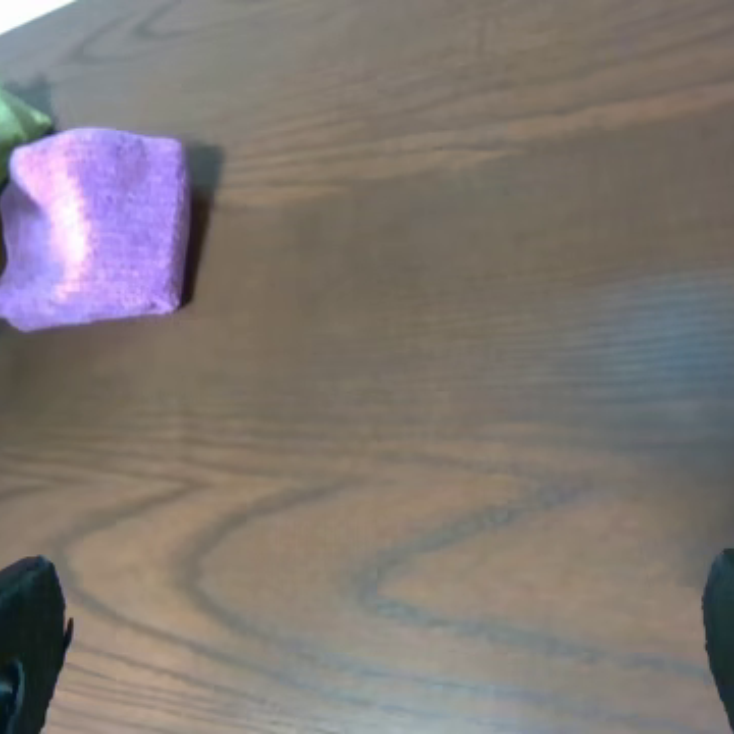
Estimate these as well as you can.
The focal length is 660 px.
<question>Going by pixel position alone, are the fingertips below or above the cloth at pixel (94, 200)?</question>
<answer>Below.</answer>
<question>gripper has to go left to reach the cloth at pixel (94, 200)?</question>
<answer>Yes.</answer>
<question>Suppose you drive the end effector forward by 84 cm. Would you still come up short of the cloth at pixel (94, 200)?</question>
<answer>No.</answer>
